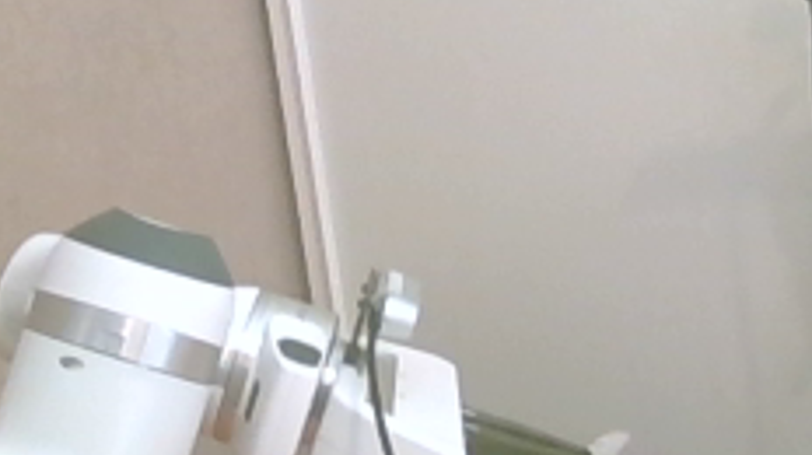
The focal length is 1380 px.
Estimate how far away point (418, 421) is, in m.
0.698
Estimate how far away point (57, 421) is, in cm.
62.3
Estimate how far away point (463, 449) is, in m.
0.743
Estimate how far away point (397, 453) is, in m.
0.668
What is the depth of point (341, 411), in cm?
67.1
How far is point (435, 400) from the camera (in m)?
0.750
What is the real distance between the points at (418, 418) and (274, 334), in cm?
8.6
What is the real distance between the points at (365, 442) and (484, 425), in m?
0.113
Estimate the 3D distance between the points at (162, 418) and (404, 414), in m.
0.130
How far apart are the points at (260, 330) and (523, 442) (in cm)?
15.6
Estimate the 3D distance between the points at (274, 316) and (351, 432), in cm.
9.4
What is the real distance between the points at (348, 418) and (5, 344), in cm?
19.6
